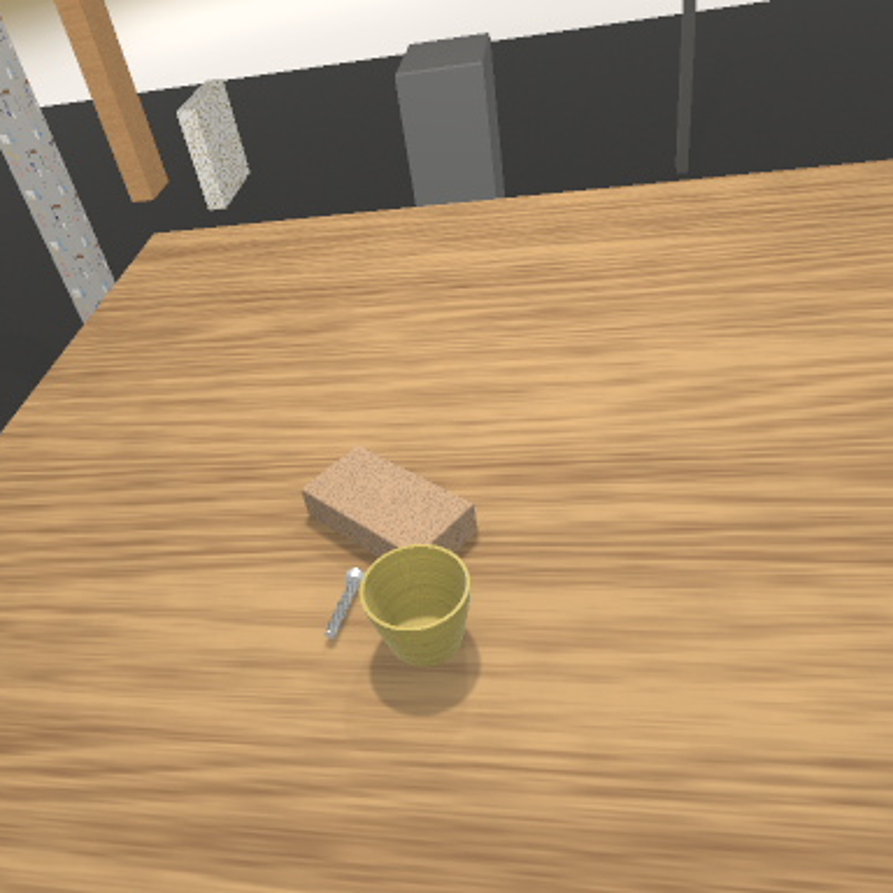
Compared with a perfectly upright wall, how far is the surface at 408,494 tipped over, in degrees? around 90 deg
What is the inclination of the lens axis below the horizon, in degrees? around 40 deg
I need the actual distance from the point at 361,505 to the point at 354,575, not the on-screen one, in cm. around 6 cm
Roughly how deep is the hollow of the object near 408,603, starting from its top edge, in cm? around 5 cm
